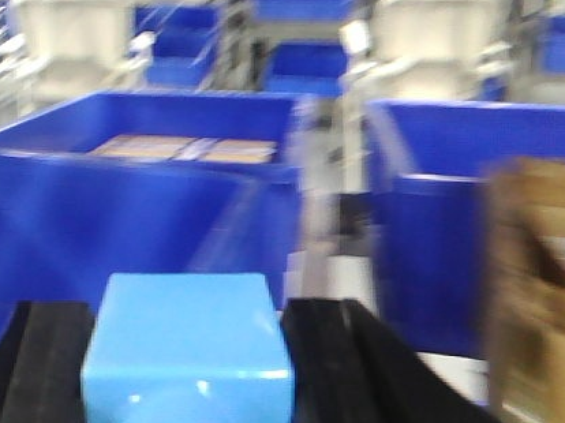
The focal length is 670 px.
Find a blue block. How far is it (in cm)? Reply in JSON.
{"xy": [189, 373], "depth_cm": 9.2}
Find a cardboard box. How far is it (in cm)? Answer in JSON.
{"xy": [553, 324], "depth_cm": 27.2}
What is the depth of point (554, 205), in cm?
50.9
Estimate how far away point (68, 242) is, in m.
0.613
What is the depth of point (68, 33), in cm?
221.9
